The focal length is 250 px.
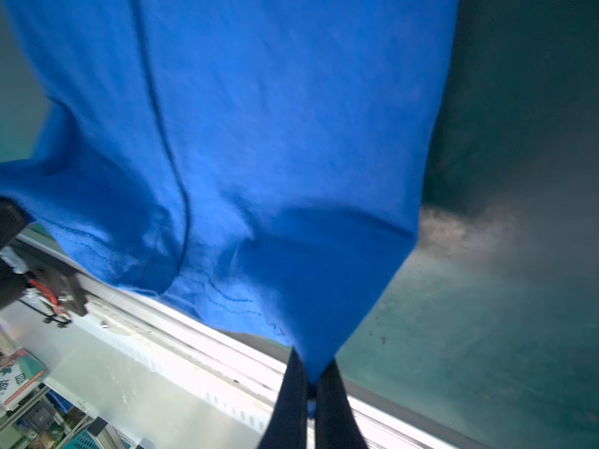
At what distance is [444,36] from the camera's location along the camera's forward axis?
7.3 centimetres

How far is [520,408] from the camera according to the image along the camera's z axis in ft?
0.444

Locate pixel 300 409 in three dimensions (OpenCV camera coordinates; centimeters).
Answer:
(0.0, 4.3, 6.5)

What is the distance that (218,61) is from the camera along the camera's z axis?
3.60 inches

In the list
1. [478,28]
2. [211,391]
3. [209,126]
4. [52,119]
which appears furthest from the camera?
[211,391]

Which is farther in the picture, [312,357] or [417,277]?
[417,277]

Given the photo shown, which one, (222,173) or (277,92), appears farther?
(222,173)

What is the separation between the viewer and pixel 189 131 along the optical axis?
11.1 centimetres

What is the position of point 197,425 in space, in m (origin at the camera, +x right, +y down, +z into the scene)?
(-0.134, 0.249, 0.349)

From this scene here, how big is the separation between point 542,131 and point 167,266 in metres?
0.190

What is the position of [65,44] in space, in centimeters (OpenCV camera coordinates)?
(-10.9, -7.9, 11.5)

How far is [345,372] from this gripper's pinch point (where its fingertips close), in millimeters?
101

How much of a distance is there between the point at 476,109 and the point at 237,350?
224mm

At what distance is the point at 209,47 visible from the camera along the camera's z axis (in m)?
0.090

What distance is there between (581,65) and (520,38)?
1.8 cm

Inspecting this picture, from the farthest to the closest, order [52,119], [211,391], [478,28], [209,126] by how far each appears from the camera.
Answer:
[211,391], [52,119], [209,126], [478,28]

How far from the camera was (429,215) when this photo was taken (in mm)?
106

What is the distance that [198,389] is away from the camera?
0.286m

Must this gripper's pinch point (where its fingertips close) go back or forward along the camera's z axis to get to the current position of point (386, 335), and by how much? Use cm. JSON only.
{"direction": "forward", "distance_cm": 5.1}

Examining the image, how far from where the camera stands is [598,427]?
0.123m

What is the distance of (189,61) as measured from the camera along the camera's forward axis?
95mm

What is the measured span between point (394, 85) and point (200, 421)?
16.18 inches

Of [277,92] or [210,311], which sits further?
[210,311]

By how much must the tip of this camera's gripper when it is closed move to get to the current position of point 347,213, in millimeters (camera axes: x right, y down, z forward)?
(20, -50, 11)

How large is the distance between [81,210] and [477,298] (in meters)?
0.207

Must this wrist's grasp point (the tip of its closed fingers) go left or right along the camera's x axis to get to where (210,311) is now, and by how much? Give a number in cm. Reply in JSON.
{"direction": "left", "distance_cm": 5.9}
